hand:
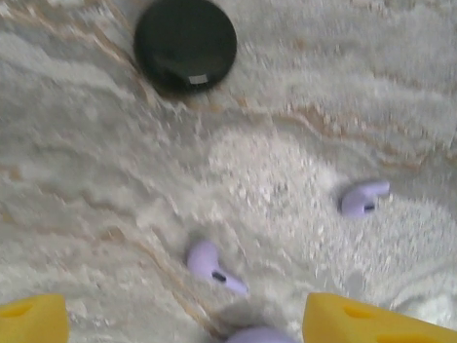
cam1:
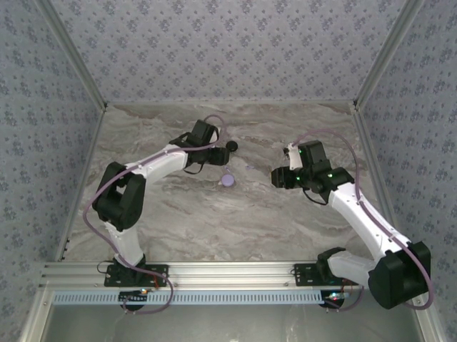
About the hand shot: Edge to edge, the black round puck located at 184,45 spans 0.048 m.
